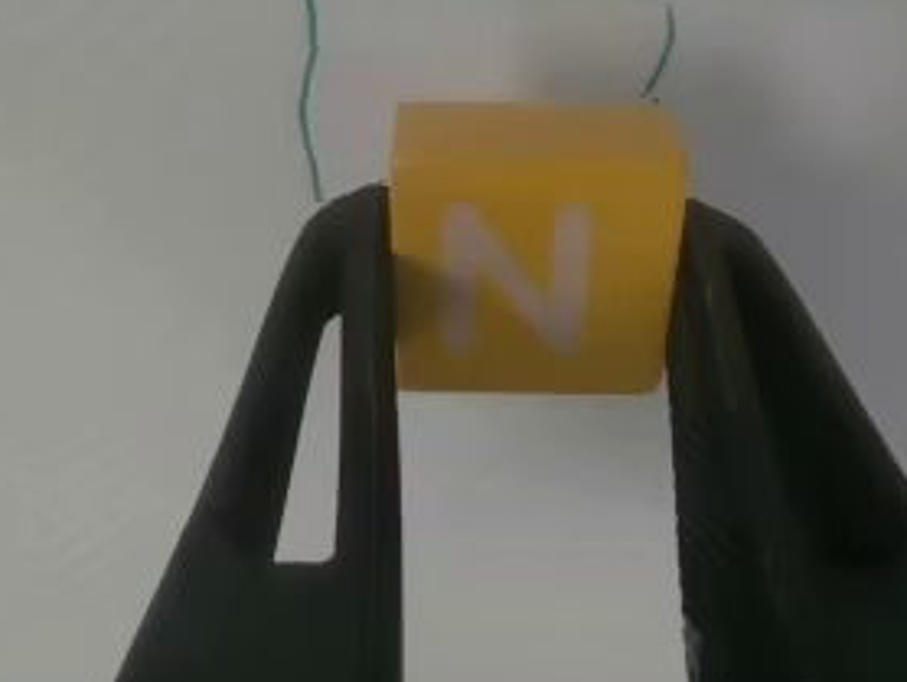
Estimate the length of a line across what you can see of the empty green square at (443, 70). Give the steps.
Actual size ≈ 4.8 cm
Opposite edges: (308, 70), (657, 70)
Size in pixels = 657 − 308 = 349 px
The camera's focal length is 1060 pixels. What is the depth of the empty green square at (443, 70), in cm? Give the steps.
Distance from the camera = focal length × actual size / size in pixels = 1060 × 4.8 / 349 = 14.6 cm
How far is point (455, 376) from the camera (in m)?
0.120
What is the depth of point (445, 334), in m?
0.117
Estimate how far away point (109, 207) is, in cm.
16.1
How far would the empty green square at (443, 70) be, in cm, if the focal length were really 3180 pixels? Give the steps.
Distance from the camera = focal length × actual size / size in pixels = 3180 × 4.8 / 349 = 43.7 cm
